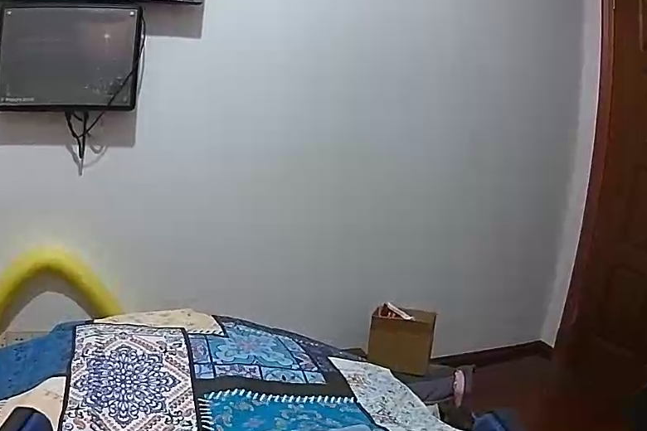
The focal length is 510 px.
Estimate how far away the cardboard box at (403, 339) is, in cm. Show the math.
Physical span ≈ 20.0 cm
Edges: (369, 335), (432, 344)
Span in the image = sqrt((432 - 369)^2 + (344 - 335)^2) = 64 px
Depth = focal length * physical span / span in the image = 510 * 20.0 / 64 = 159.4 cm
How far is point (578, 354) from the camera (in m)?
1.986
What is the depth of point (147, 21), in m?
1.299
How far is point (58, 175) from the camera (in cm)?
135.0
